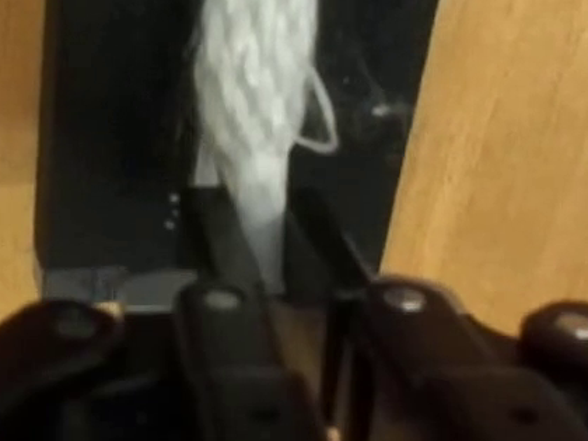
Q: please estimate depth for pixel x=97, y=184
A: 0.179 metres
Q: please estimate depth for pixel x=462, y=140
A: 0.276 metres
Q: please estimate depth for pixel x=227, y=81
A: 0.164 metres
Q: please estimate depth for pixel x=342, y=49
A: 0.181 metres
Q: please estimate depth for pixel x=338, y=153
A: 0.190 metres
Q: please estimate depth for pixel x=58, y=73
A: 0.167 metres
